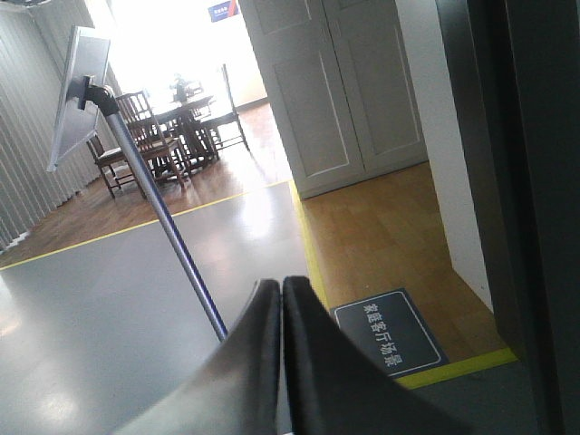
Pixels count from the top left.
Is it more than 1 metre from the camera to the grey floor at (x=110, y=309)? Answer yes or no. yes
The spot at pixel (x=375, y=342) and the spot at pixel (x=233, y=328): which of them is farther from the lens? the spot at pixel (x=375, y=342)
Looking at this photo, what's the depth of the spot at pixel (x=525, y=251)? 0.33 metres
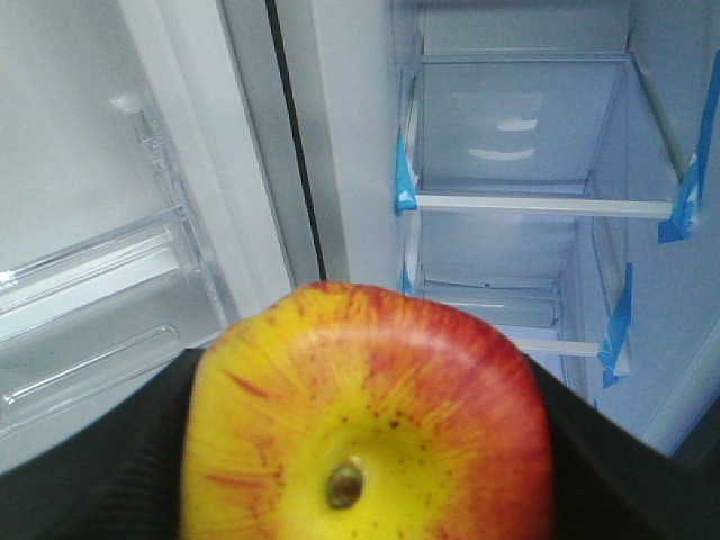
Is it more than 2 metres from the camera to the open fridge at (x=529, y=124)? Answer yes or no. no
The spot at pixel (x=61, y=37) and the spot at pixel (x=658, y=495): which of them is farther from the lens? the spot at pixel (x=61, y=37)
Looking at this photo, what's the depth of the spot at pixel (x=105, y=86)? 0.27 metres
